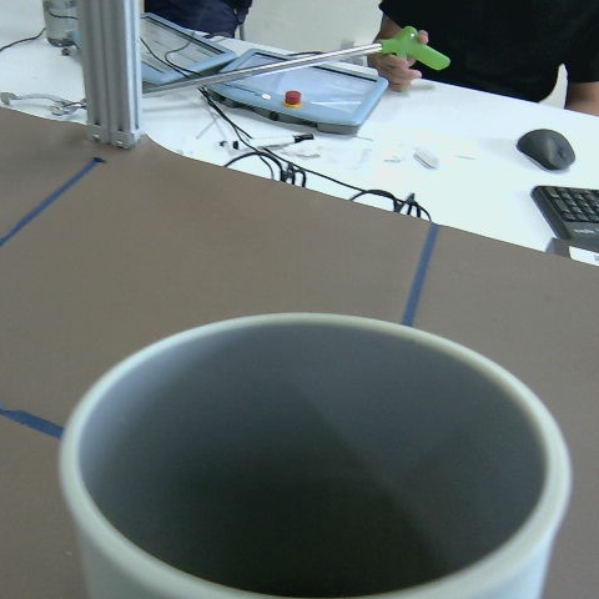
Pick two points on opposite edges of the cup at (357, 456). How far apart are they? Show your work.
Physical size ≈ 10.1 cm
Opposite edges: (60, 456), (567, 456)
Size in pixels = 567 - 60 = 507 px
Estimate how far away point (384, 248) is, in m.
0.613
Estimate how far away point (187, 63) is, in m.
1.113
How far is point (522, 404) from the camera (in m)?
0.123
